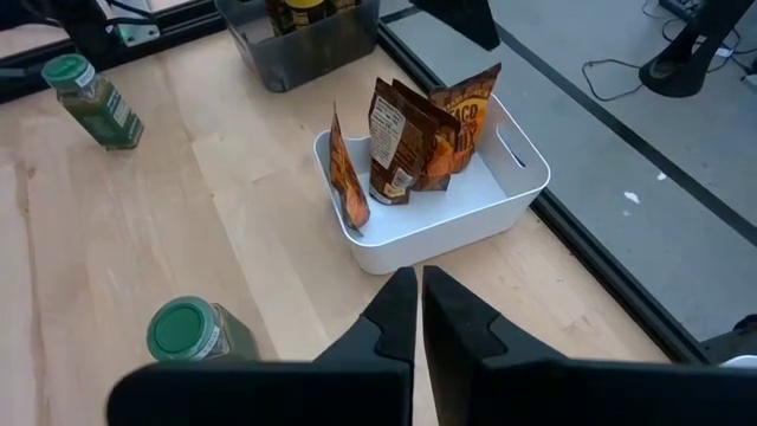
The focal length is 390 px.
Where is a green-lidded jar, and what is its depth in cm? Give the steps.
Location: (90, 99)
Edge pixels: (75, 119), (111, 85)
Span in the image = √((111 - 75)² + (119 - 85)²) = 50 px
True span ≈ 5.5 cm
Distance = focal length · true span / span in the image = 390 · 5.5 / 50 = 42.9 cm
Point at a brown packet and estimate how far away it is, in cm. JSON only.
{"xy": [403, 129], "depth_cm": 35.6}
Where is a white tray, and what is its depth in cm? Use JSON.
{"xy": [495, 191], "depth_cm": 42.9}
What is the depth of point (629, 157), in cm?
152.6
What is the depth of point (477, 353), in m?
0.061
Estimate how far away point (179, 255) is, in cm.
40.1
